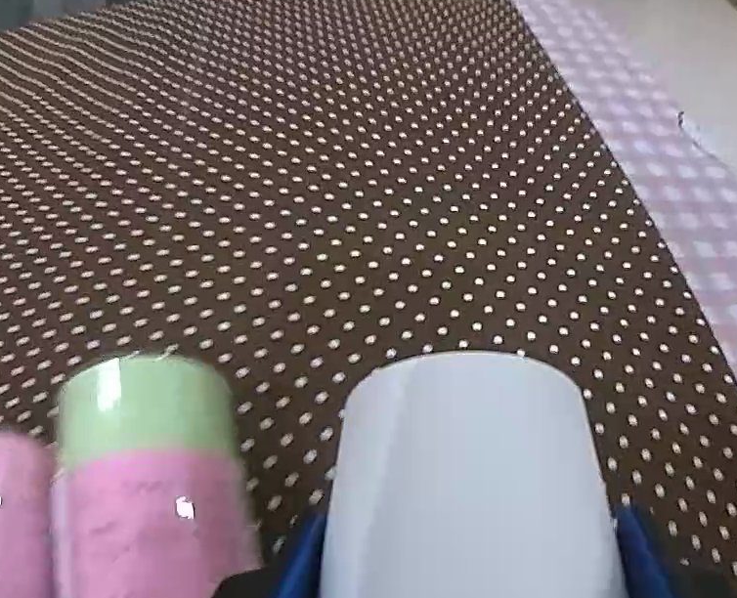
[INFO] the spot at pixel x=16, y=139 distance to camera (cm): 36.1
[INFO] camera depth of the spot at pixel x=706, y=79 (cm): 196.2
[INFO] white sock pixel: No white sock in view
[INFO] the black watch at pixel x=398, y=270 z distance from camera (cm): Can't see any black watch
